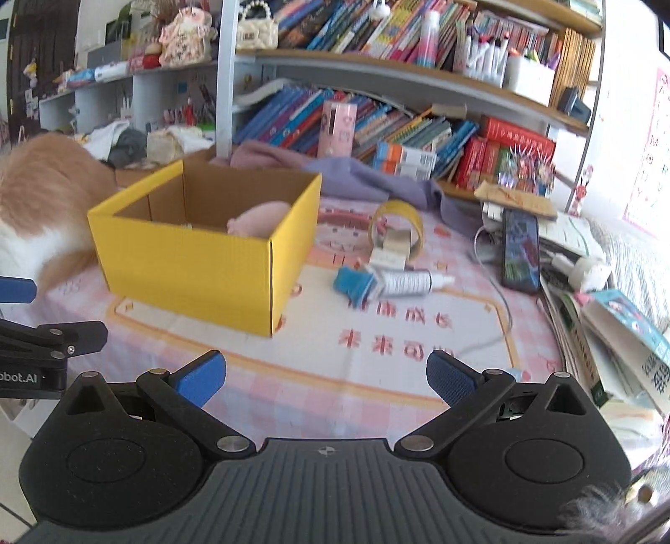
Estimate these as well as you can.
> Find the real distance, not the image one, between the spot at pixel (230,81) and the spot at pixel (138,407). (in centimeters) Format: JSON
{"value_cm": 82.3}
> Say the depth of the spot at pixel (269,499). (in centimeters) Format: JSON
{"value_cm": 4.1}
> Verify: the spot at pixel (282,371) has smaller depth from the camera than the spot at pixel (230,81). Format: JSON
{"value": true}
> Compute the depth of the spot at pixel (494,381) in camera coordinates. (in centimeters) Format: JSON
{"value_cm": 7.9}
